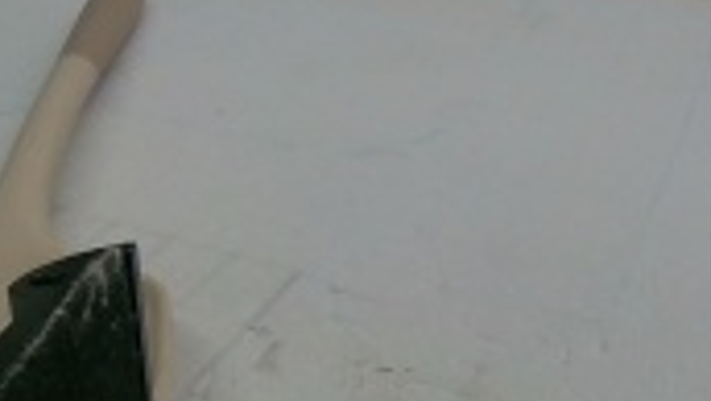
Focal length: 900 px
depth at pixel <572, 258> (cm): 22.6
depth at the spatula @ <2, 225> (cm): 23.2
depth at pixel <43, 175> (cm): 25.3
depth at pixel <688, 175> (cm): 26.0
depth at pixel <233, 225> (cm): 24.5
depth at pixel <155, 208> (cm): 25.4
